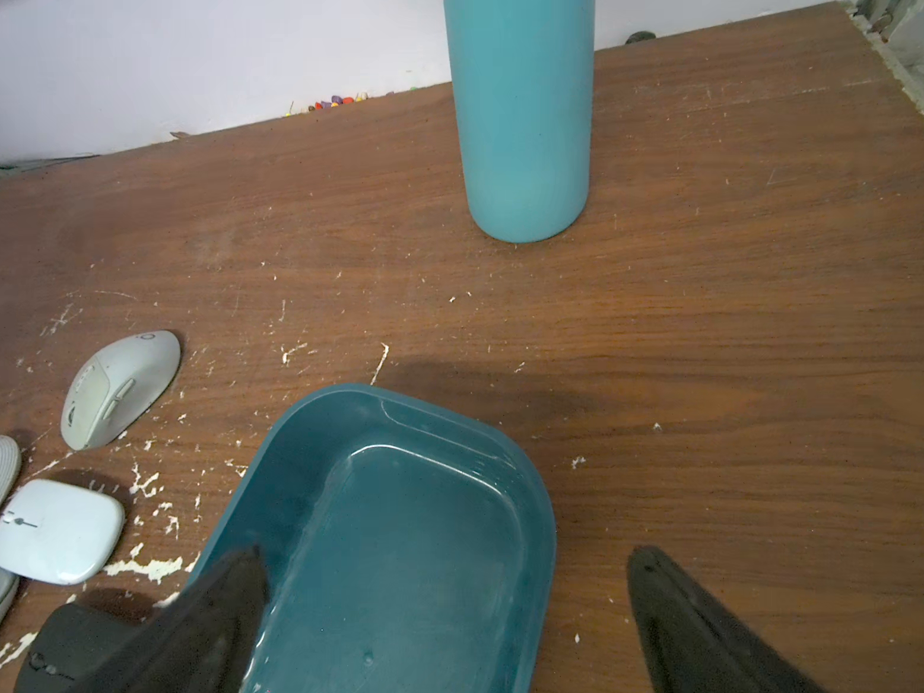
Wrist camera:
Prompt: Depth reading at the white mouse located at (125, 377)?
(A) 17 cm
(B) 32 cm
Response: (B)

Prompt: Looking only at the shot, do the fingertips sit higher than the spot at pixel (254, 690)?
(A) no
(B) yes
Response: (B)

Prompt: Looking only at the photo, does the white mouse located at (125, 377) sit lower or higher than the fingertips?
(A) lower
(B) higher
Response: (B)

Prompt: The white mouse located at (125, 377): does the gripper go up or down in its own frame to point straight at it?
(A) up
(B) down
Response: (B)

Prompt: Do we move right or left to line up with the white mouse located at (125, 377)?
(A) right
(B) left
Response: (B)

